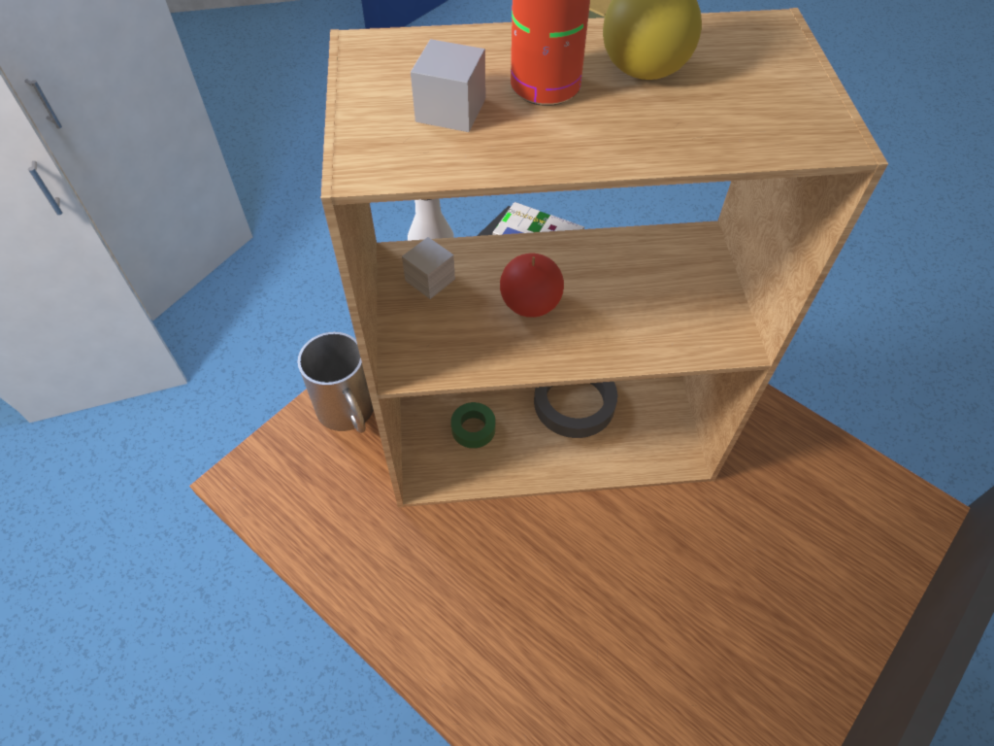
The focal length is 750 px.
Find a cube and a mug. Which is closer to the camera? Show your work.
Cube: at (448, 84), depth ≈ 51.0 cm
Mug: at (341, 395), depth ≈ 90.0 cm
Depths: 51.0 < 90.0
Closer: cube
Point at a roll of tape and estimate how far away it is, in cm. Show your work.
Location: (477, 436)
Edge pixels: (473, 402), (473, 448)
Apparent span = 448 - 402 = 46 px
True span ≈ 6.1 cm
Depth = focal length × true span / apparent span = 750 × 6.1 / 46 = 99.5 cm
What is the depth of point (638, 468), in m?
0.930
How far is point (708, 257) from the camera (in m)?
0.801
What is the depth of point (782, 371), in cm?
199.0
